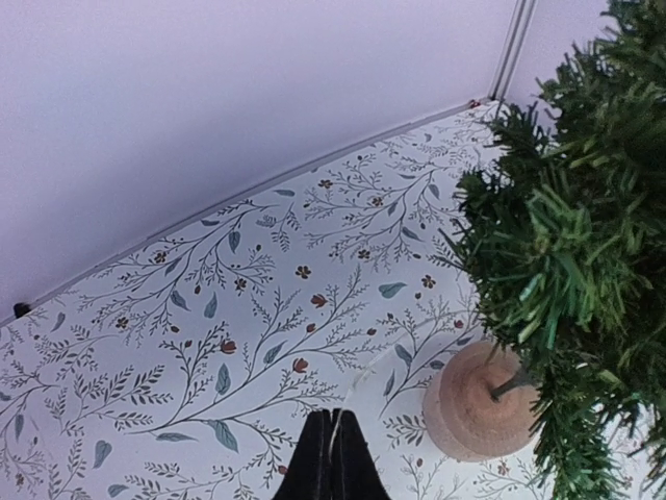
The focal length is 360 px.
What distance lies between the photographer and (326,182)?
1.590 ft

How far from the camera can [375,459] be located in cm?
27.5

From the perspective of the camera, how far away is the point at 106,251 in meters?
0.397

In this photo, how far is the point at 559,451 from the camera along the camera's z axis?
13.5 cm

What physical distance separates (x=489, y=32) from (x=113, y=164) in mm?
692

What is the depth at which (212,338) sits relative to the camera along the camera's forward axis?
339 mm

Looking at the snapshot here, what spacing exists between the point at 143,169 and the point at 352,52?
31.1 centimetres

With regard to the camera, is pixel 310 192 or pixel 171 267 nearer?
pixel 171 267

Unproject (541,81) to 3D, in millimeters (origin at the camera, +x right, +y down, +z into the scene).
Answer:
(467, -360, 631)

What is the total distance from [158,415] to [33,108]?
31.5 cm

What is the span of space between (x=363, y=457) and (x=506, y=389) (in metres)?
0.252

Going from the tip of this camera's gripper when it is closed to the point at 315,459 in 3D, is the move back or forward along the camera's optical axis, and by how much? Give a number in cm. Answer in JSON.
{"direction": "back", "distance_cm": 2.6}

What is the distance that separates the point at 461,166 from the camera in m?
0.528

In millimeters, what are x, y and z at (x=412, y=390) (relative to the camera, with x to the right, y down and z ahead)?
(80, 139, 317)

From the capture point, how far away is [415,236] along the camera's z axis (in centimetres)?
43.3

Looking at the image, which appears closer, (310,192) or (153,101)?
(153,101)

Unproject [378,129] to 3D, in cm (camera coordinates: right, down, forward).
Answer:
(8.2, -19.6, 57.7)

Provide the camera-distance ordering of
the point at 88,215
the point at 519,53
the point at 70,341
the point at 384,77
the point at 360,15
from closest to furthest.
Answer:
the point at 70,341 → the point at 88,215 → the point at 360,15 → the point at 384,77 → the point at 519,53

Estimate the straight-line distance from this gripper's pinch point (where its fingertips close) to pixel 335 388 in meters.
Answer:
0.237

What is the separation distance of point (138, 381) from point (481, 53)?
30.98 inches

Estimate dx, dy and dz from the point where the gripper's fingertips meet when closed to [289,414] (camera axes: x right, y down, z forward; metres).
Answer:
(-0.037, 0.102, 0.204)

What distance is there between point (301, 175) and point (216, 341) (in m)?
0.259

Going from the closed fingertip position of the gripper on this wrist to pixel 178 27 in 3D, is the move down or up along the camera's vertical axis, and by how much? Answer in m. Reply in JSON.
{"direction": "up", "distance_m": 0.266}

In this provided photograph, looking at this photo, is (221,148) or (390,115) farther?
(390,115)

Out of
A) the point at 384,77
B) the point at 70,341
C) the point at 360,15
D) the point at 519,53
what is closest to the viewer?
the point at 70,341

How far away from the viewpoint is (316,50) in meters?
0.403

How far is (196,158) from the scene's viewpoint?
0.407 metres
